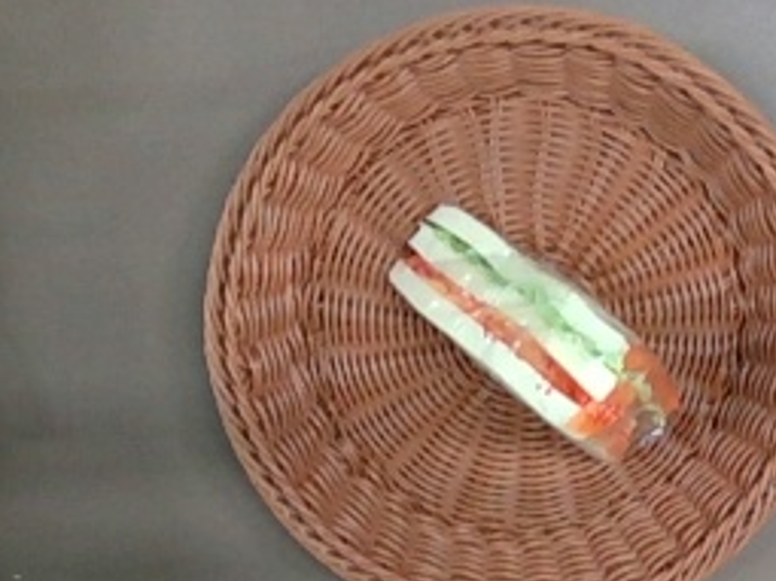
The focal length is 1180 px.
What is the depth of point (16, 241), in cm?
59.8
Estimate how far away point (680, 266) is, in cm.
57.6
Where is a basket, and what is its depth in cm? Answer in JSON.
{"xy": [314, 491], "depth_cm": 57.9}
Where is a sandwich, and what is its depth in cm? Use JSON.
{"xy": [531, 330], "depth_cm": 49.8}
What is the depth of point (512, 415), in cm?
59.6
